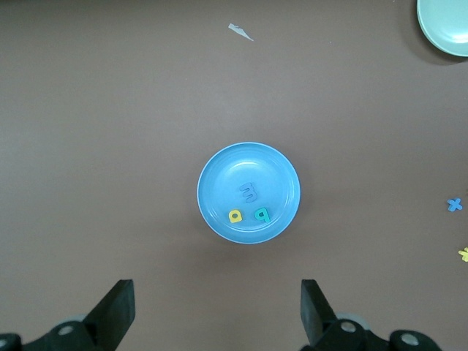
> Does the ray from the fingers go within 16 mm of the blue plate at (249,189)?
no
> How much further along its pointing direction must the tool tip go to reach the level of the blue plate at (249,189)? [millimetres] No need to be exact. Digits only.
399
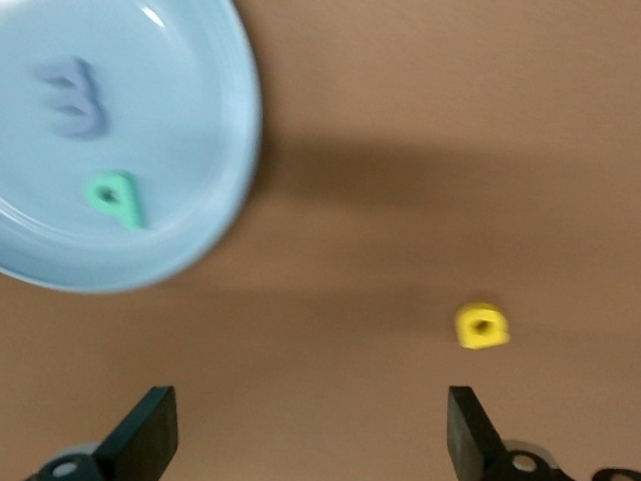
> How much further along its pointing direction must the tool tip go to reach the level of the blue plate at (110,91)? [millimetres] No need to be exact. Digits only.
75
